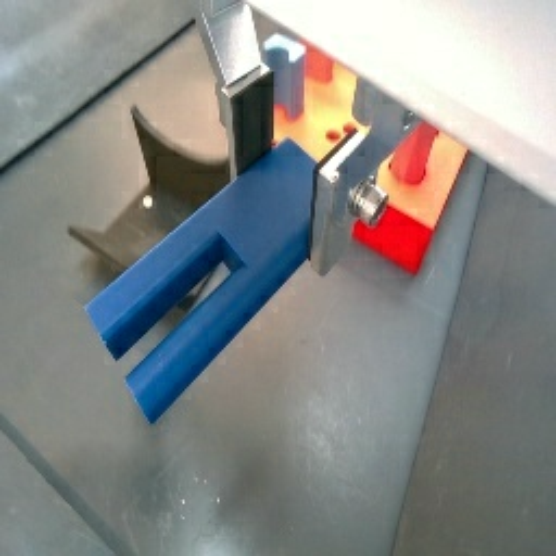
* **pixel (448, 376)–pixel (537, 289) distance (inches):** 3.1
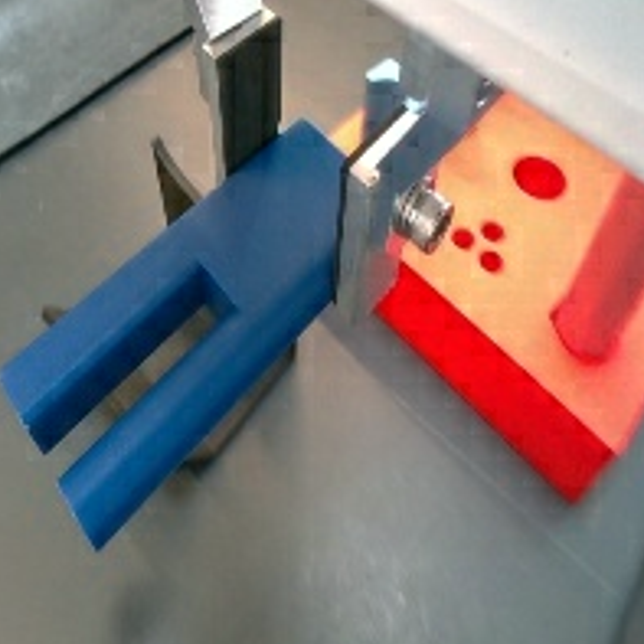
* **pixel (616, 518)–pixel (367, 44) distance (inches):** 15.2
